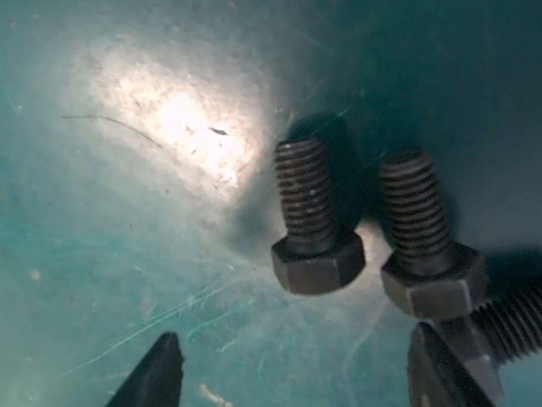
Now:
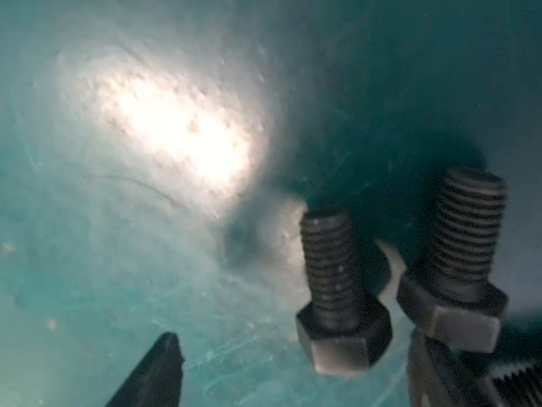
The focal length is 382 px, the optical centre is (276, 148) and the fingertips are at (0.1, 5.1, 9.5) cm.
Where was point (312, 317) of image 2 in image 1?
[285, 244]
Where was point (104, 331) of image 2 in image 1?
[87, 279]
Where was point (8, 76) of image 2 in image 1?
out of view
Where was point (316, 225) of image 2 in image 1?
[288, 149]
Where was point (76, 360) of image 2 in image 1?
[60, 312]
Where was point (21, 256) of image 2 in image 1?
[3, 204]
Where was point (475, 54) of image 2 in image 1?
out of view
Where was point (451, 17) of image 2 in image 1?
out of view
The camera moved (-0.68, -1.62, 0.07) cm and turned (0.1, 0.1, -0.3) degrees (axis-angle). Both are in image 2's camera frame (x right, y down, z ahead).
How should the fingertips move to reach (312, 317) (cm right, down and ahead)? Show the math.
Match in image 1: (285, 244)
Lens distortion: small
Corrected for the turn = (285, 244) rotated by (-0.1, -0.1, 0.3) degrees = (284, 245)
Shift in y = 245 - 317 = -72 px
Pixels from centre = 245 - 148 = 97 px
Depth = (focal length * move down - pixels from centre * move ahead) / shift = (382 * (-1.62) - 97 * 0.07) / (-72) = (-618.84 - 6.79) / (-72) = -625.63 / (-72) = 8.7 cm
Right of the camera ~ 0.8 cm
Down from the camera ~ 3.6 cm
Offset = (right, down, depth) - fingertips = (0.8, 3.6, 8.7) - (0.1, 5.1, 9.5) = (0.7, -1.5, -0.8) cm
Between the fingers? maybe
